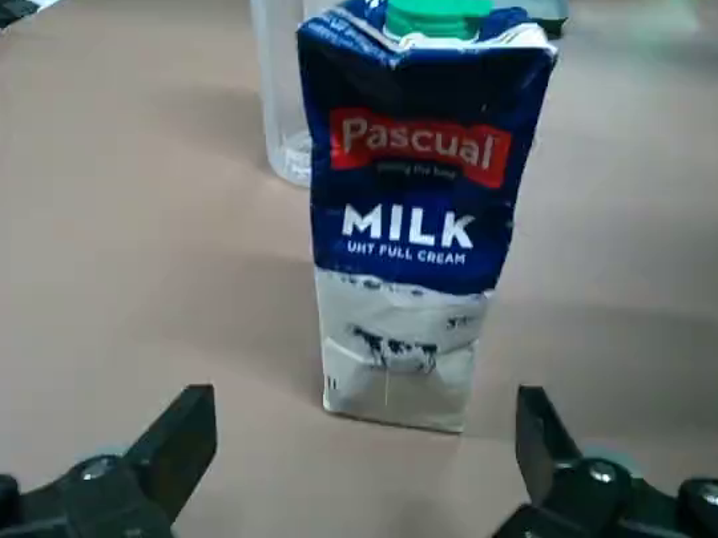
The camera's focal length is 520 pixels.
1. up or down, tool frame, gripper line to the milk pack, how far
8.1 centimeters up in the wrist view.
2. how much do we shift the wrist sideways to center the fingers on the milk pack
Around 1.6 centimeters to the right.
